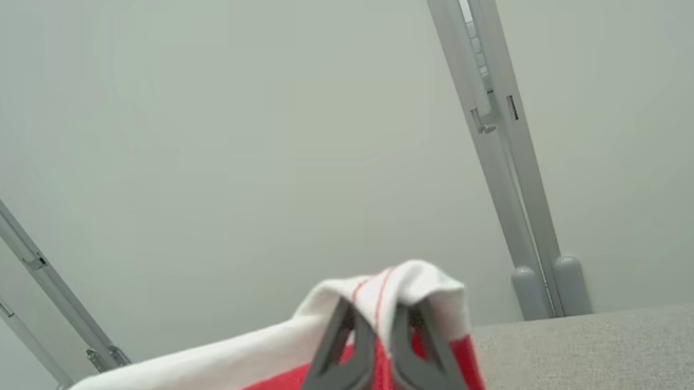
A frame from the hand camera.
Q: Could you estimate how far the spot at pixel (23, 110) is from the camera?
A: Close to 895 mm.
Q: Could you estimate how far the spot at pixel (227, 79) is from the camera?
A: Close to 760 mm.
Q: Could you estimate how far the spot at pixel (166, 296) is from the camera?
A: Close to 992 mm.
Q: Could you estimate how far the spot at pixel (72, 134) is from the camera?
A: Close to 886 mm.
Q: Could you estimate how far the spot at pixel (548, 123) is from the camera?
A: Close to 651 mm.
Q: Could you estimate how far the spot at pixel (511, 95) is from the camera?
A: Close to 650 mm.
